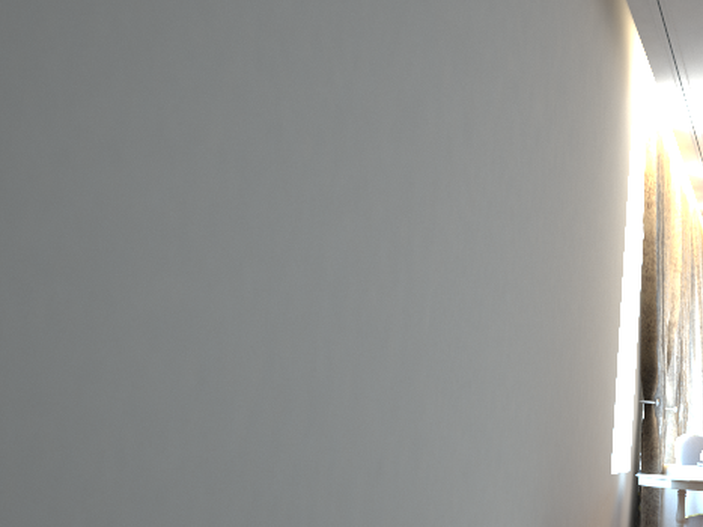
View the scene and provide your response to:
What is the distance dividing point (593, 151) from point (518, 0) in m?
2.86

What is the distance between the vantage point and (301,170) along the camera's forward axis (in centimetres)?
391

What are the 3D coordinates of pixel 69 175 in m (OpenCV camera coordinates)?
(-0.55, -0.17, 2.70)

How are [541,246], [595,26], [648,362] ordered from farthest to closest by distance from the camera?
1. [648,362]
2. [595,26]
3. [541,246]

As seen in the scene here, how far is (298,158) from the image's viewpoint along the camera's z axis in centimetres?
388

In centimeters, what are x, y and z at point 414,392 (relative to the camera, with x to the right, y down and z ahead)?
(25, 50, 517)

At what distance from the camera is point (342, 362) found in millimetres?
4332

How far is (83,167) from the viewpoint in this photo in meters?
2.74

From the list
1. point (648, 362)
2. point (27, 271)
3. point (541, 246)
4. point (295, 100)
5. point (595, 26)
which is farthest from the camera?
point (648, 362)

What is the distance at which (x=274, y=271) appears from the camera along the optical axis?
3744 mm

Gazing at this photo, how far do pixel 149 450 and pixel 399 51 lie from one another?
2168 mm

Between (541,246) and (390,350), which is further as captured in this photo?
(541,246)

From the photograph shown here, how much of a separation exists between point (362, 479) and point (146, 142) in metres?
1.94

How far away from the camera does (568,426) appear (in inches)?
347

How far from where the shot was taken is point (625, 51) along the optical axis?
10798mm

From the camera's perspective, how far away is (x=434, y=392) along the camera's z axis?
5.45 m

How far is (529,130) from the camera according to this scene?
7100mm

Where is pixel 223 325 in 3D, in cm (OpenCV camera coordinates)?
(-32, 16, 343)

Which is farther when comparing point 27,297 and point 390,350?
point 390,350

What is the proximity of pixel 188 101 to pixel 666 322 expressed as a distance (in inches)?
416

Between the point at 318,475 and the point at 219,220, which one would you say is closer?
the point at 219,220

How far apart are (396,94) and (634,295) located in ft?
27.2

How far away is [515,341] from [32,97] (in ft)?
15.5
